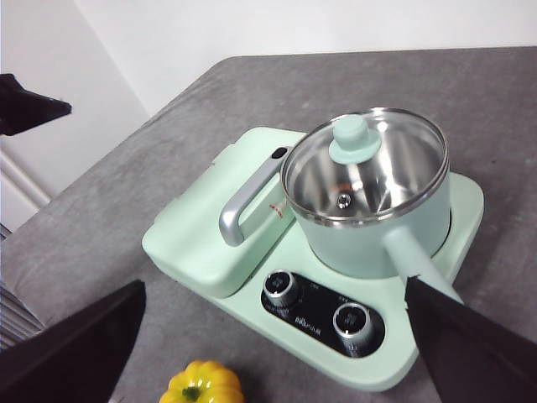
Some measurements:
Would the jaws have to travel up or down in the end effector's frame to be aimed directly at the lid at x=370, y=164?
Down
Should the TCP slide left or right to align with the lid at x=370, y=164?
Right
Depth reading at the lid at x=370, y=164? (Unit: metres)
Approx. 0.353 metres
